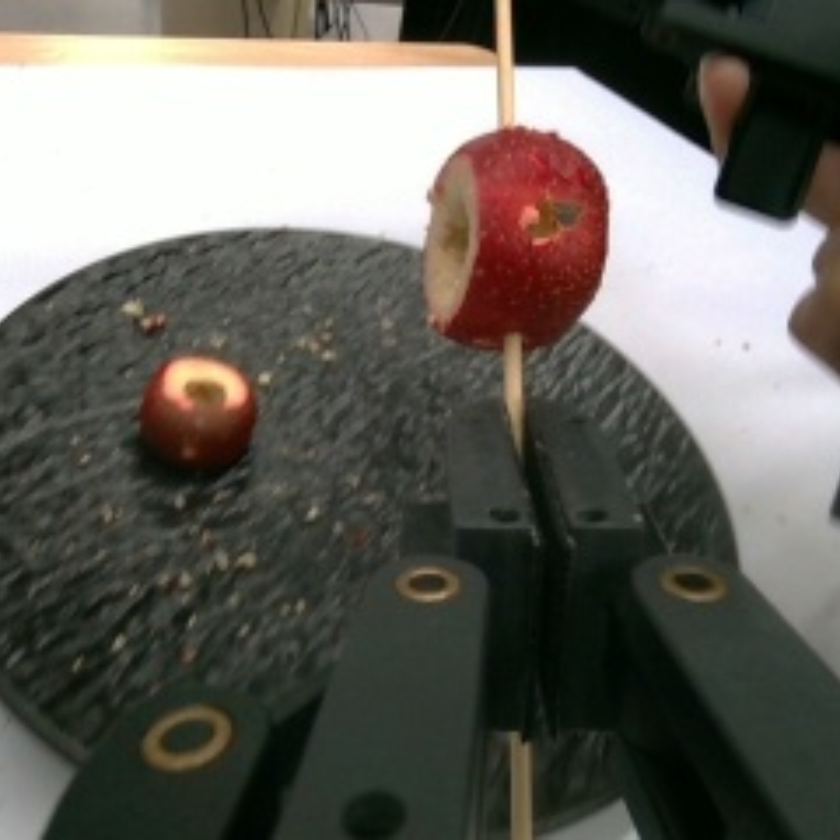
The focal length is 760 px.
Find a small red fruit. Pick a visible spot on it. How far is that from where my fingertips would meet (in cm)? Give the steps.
Where the fingertips would meet: at (503, 471), depth ≈ 11.4 cm
Small red fruit: at (197, 411), depth ≈ 19.0 cm
Forward = object depth - fingertip depth = 19.0 - 11.4 = 7.6 cm
Right of the fingertips ≈ -7.0 cm
Down from the fingertips ≈ -1.0 cm
Straight-line distance = √(forward² + right² + down²) = √(7.6² + (-7.0)² + (-1.0)²) = 10.4 cm
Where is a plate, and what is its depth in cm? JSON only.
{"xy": [43, 526], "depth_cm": 16.8}
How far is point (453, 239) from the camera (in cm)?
9.8
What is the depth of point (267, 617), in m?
0.172
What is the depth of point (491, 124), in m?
0.463
